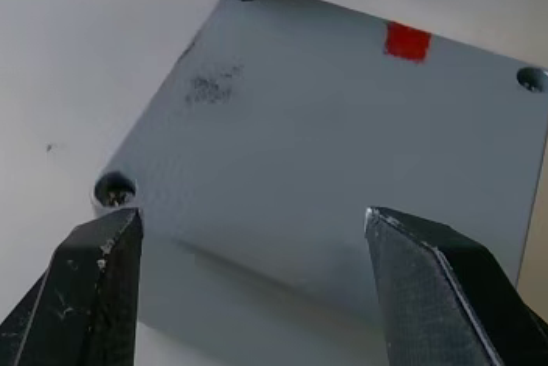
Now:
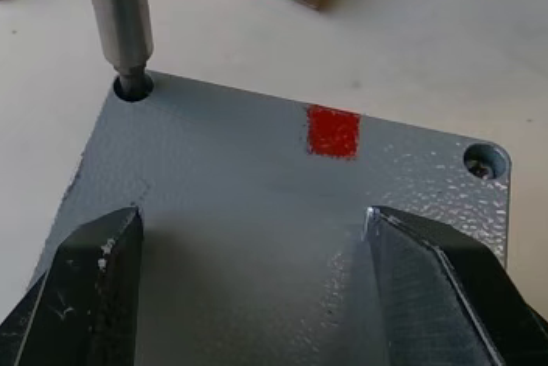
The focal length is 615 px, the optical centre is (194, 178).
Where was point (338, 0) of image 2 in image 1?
out of view
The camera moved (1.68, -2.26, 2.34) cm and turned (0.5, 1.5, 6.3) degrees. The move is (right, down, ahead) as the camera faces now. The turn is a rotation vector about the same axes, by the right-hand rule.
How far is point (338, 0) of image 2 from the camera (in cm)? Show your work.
Same point in image 1: out of view, so can't triangulate
Depth by eye ≈ 20.0 cm
